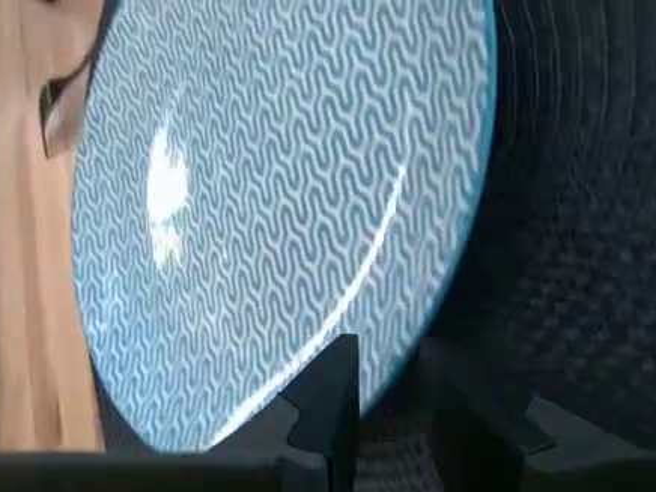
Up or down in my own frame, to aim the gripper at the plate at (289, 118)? Up
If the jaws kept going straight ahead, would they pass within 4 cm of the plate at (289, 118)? No
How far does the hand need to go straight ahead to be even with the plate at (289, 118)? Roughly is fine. 7 cm
